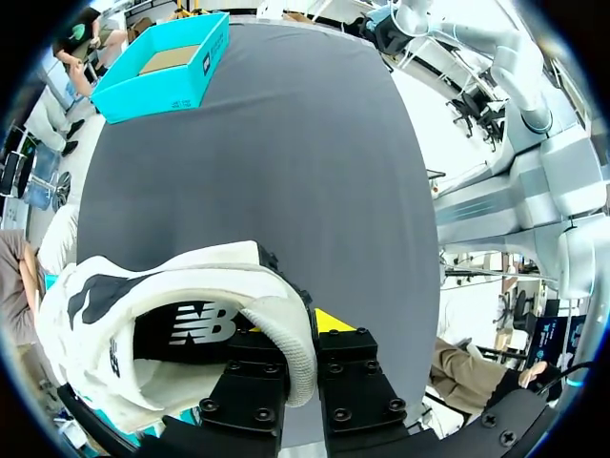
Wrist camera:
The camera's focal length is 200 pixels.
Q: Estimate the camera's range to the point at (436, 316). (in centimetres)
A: It's roughly 47 cm from the lens.
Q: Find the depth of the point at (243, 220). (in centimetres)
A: Around 37 cm.
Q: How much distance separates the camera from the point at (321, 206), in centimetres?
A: The camera is 41 cm from the point at (321, 206).
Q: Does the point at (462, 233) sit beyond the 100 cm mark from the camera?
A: no
